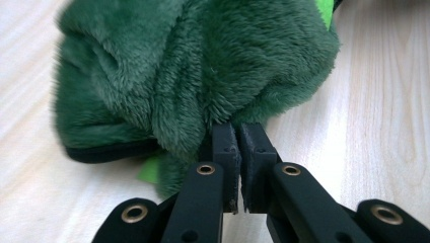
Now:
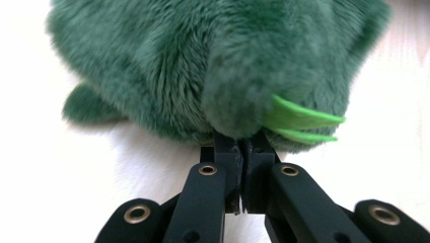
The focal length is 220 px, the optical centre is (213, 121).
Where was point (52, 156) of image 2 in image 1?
[38, 172]
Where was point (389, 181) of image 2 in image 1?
[379, 169]
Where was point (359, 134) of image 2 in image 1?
[343, 124]
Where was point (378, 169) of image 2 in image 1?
[366, 158]
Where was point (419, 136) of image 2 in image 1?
[406, 120]
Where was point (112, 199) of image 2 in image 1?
[95, 209]
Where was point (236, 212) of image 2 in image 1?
on the gripper
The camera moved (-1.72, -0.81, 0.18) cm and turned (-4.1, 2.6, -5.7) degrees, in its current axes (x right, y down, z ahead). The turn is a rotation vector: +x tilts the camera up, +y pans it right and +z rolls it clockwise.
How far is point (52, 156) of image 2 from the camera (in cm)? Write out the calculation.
Match in image 1: (38, 172)
Lens distortion: small
Without the rotation = (38, 172) rotated by (4.1, -2.6, 5.7) degrees = (20, 139)
Disparity in x = 20 - 52 = -32 px
Pixels from centre = 20 - 213 = -193 px
Depth = (focal length · move right - pixels from centre · move ahead) / disparity = (220 · (-1.72) - (-193) · 0.18) / (-32) = (-378.4 - (-34.74)) / (-32) = -343.66 / (-32) = 10.7 cm
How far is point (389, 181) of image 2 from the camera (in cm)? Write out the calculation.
Match in image 1: (379, 169)
Lens distortion: small
Without the rotation = (379, 169) rotated by (4.1, -2.6, 5.7) degrees = (357, 166)
Disparity in x = 357 - 389 = -32 px
Pixels from centre = 357 - 213 = 144 px
Depth = (focal length · move right - pixels from centre · move ahead) / disparity = (220 · (-1.72) - 144 · 0.18) / (-32) = (-378.4 - 25.92) / (-32) = -404.32 / (-32) = 12.6 cm
